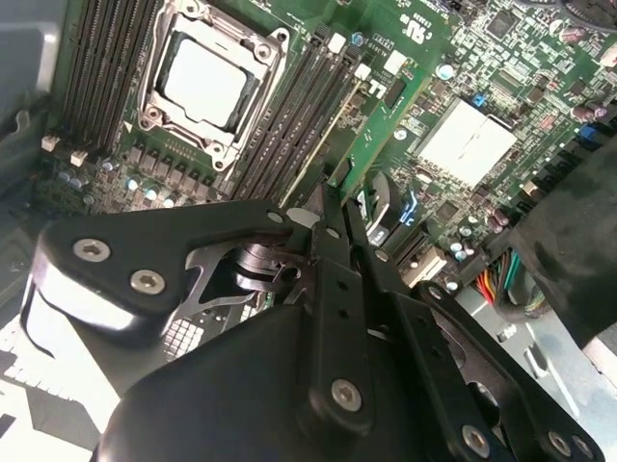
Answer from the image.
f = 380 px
need distance the spot at <559, 269> to the spot at <565, 131>
Measure in centimetres. Use a full sentence.
Answer: The distance separating the spot at <559, 269> and the spot at <565, 131> is roughly 9.4 cm.
Does the spot at <246, 254> or the spot at <383, 219> sit farther from the camera? Use a full sentence.
Answer: Comparing how far the spot at <246, 254> and the spot at <383, 219> are from the camera, the farther is the spot at <383, 219>.
The spot at <314, 382> or the spot at <469, 15>, which one's closer? Use a full sentence.
Answer: Depth-wise, of the spot at <469, 15> and the spot at <314, 382>, the nearer is the spot at <314, 382>.
distance camera the spot at <559, 269>
Measure in centimetres. Use a full sentence.
Answer: The camera sees the spot at <559, 269> at a depth of 19.8 cm.
Depth reading at the spot at <97, 374>? Measure in centimetres. Use a full sentence.
Answer: From the lens, the spot at <97, 374> is about 6.6 cm away.
Depth to the spot at <565, 131>, please. Measure in centimetres. Use a full sentence.
Answer: The distance from the camera to the spot at <565, 131> is 23.4 cm.
How far is the spot at <246, 254> away from the spot at <383, 219>? Measure in centimetres. Use a full sentence.
Answer: The spot at <383, 219> lies at a distance from the spot at <246, 254> of about 10.7 cm.
What's the 3D distance the spot at <469, 15> to the spot at <97, 374>? Measure in centimetres. Use a full sentence.
Answer: The segment joining the spot at <469, 15> and the spot at <97, 374> has a length of 23.7 cm.
